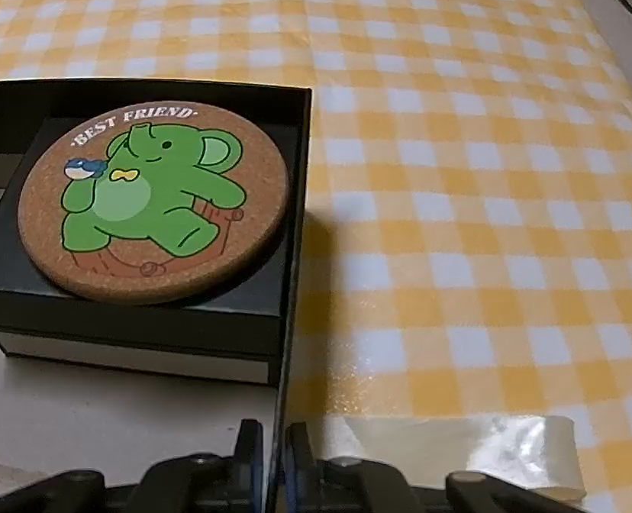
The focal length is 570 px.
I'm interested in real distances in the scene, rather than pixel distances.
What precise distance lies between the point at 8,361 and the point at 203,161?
0.116m

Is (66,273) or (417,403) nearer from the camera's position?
(66,273)

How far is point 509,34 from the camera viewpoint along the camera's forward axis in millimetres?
387

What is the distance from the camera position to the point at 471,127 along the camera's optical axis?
31.8 cm

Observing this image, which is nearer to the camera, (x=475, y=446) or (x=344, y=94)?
(x=475, y=446)

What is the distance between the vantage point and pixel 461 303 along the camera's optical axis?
0.805 ft

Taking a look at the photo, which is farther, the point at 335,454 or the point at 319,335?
the point at 319,335

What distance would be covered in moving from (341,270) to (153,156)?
0.096 metres

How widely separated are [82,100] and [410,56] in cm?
21.6

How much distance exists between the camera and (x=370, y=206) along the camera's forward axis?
0.274 meters

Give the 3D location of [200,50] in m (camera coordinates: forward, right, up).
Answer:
(0.340, -0.071, 0.132)

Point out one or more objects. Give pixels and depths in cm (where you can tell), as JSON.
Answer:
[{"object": "black box", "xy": [293, 253]}, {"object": "cork coaster", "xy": [156, 204], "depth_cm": 18.8}, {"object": "smaller black case", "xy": [128, 338], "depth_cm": 18.8}]

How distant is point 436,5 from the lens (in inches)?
15.58

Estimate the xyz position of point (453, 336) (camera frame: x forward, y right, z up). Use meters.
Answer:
(0.235, 0.059, -0.033)

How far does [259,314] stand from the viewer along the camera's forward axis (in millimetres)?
176

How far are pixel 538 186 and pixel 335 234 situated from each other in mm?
122

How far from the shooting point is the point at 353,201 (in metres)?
0.275

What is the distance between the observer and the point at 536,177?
0.300 m
